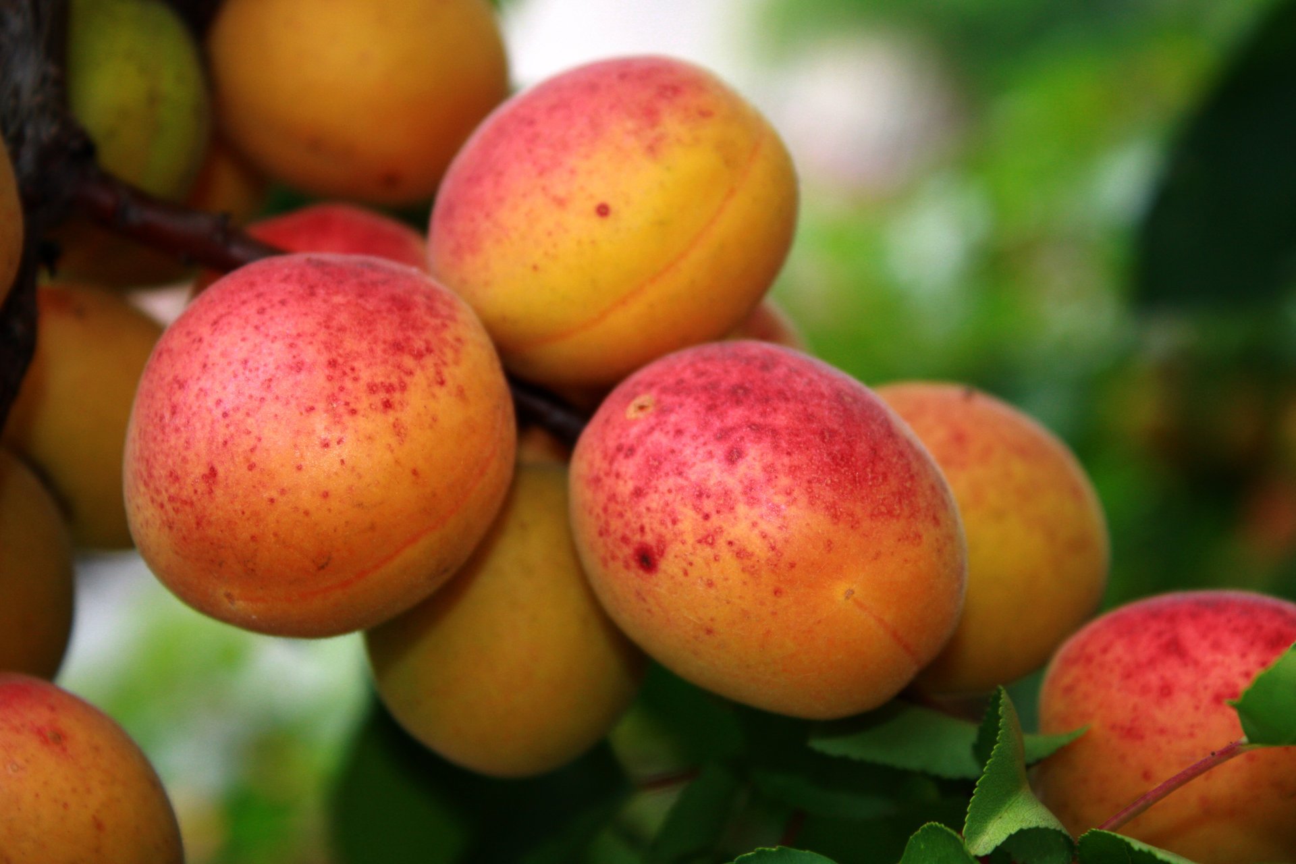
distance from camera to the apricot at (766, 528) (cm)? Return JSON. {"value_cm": 20.0}
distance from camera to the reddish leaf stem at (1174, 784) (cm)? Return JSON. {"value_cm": 19.4}
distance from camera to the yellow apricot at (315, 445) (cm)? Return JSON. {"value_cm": 20.0}
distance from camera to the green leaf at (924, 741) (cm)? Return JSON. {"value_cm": 22.2}
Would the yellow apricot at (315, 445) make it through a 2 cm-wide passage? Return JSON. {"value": false}
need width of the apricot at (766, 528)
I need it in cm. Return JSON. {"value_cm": 4.0}
